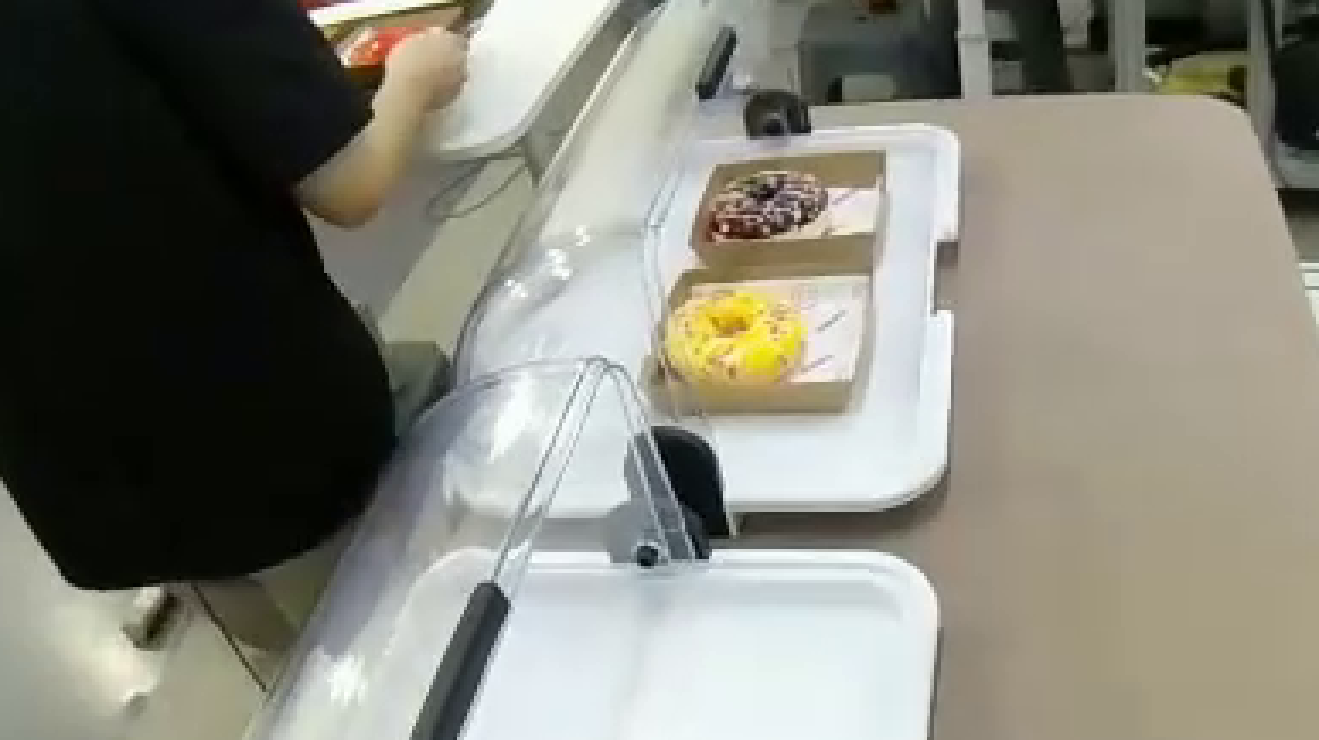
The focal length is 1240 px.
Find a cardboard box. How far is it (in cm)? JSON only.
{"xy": [840, 237], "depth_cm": 86.8}
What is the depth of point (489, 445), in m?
0.537
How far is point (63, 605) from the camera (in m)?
2.112
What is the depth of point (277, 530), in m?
0.941
